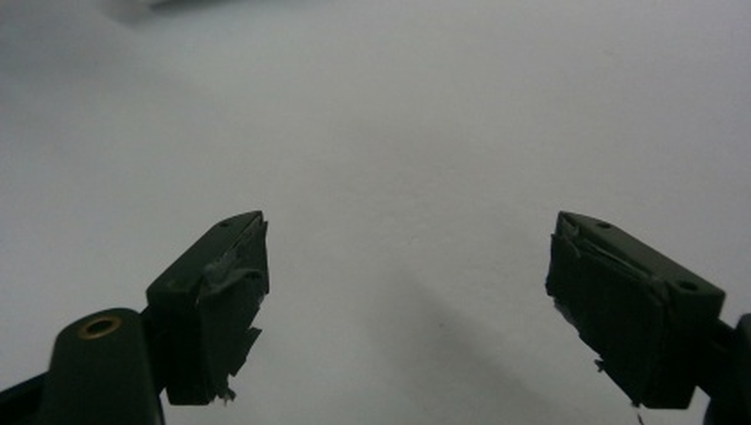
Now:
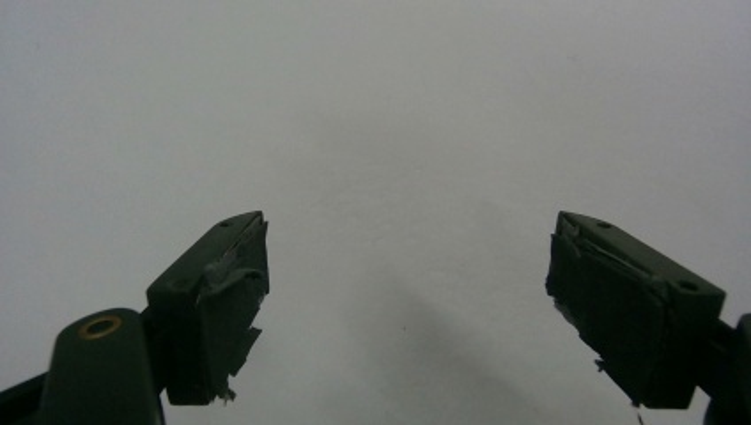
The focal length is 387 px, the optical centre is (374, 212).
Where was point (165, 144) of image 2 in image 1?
[208, 150]
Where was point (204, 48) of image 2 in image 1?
[243, 59]
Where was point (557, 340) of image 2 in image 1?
hidden
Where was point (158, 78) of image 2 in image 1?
[201, 89]
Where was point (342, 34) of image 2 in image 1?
[373, 40]
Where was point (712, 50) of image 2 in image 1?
out of view
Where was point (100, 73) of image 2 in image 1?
[149, 86]
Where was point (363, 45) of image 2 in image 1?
[394, 49]
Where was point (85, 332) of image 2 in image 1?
on the gripper
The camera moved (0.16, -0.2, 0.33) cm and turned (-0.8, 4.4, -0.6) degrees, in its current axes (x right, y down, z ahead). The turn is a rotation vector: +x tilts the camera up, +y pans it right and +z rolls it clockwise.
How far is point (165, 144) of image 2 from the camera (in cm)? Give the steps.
Match in image 1: (208, 150)
Lens distortion: small
Without the rotation = (208, 150) rotated by (0.8, -4.4, 0.6) degrees = (172, 140)
Disparity in x = 172 - 165 = 7 px, too small to triangulate
Depth by eye ≈ 17.2 cm
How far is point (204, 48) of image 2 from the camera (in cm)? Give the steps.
Match in image 1: (243, 59)
Lens distortion: small
Without the rotation = (243, 59) rotated by (0.8, -4.4, 0.6) degrees = (210, 46)
Disparity in x = 210 - 204 = 6 px, too small to triangulate
Depth by eye ≈ 20.4 cm
